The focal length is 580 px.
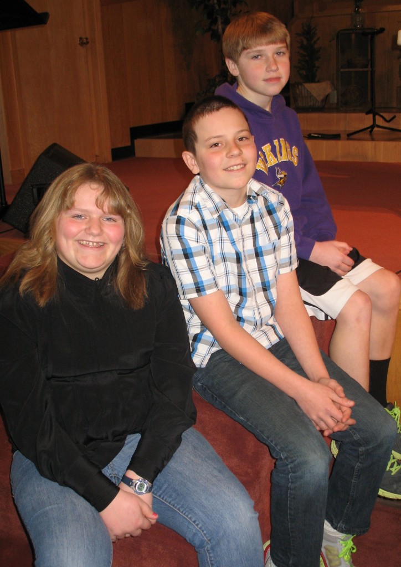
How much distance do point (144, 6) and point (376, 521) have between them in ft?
18.9

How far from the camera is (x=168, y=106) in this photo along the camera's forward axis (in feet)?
22.1

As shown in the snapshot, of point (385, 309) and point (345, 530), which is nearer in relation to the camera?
point (345, 530)

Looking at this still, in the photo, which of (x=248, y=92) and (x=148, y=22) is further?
(x=148, y=22)

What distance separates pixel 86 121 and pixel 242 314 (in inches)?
178

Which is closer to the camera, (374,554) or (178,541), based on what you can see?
(178,541)

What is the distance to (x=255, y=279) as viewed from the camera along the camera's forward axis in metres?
1.53

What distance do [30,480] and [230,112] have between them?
100 centimetres

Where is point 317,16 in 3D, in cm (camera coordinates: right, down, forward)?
(158, -362, 787)

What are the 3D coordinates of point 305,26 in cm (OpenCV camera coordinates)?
(143, -349, 789)

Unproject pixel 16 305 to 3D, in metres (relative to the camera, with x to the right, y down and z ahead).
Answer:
(-0.39, 0.05, 1.22)

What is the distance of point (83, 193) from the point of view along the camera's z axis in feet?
4.25

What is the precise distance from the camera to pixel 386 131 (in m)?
5.84

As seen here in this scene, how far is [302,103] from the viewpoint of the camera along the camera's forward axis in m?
7.61

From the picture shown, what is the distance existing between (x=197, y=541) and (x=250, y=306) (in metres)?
0.59

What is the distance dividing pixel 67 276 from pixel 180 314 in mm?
275

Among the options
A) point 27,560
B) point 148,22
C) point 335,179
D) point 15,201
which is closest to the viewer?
point 27,560

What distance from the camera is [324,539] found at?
1.48 m

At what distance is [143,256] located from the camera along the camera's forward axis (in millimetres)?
1378

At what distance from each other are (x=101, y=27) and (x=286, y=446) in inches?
204

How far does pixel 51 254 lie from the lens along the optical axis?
4.21 feet

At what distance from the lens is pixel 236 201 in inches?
60.0

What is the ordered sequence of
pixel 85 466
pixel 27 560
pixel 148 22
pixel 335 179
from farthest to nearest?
pixel 148 22 → pixel 335 179 → pixel 27 560 → pixel 85 466
